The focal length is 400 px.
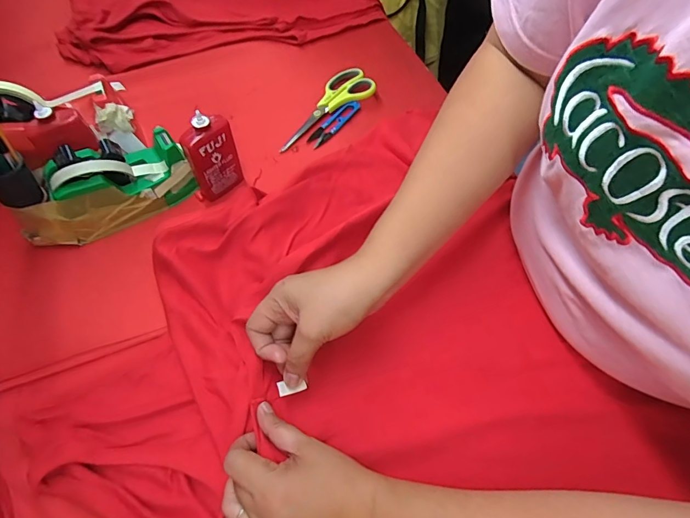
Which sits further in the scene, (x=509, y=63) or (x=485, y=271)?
(x=485, y=271)

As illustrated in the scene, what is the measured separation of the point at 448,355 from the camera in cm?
41.2

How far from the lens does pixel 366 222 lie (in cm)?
45.8

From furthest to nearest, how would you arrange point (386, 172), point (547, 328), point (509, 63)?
point (386, 172) > point (547, 328) > point (509, 63)

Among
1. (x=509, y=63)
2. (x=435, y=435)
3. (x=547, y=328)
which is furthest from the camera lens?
(x=547, y=328)

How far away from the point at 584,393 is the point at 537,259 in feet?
0.462

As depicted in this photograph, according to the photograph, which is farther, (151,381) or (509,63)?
(151,381)

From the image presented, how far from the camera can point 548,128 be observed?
0.262 m

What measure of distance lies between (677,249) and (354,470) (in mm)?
268

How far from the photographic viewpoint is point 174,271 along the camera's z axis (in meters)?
0.433

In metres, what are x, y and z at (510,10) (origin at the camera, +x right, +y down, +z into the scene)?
(0.124, -0.187, 0.303)

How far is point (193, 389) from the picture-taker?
0.394m

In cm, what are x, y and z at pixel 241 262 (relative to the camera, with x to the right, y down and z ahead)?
(-11.6, 0.3, 45.2)

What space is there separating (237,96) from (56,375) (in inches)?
17.05

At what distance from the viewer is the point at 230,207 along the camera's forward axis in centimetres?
45.0

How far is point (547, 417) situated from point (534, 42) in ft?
1.057

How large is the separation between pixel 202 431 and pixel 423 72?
593mm

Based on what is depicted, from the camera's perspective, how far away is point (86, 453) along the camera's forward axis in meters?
0.367

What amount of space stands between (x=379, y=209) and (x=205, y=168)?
20.6cm

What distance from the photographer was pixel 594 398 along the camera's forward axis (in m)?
0.393

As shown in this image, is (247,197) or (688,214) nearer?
(688,214)

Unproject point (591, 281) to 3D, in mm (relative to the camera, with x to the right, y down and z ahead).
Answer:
(176, 16, 288)

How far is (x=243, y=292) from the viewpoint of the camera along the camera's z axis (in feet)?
1.444
